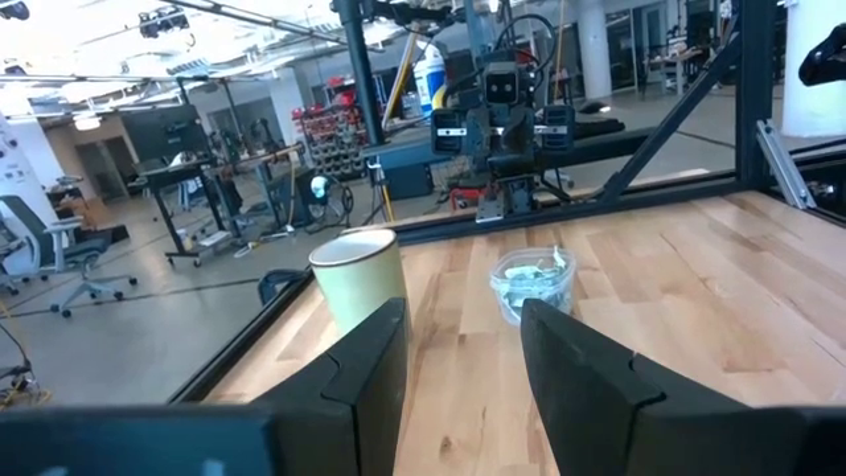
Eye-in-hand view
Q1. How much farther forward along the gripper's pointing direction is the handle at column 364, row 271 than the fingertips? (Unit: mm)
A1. approx. 266 millimetres

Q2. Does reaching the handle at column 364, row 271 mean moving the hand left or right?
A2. left

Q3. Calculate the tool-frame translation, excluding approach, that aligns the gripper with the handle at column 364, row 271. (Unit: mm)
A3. left: 69 millimetres, then down: 105 millimetres

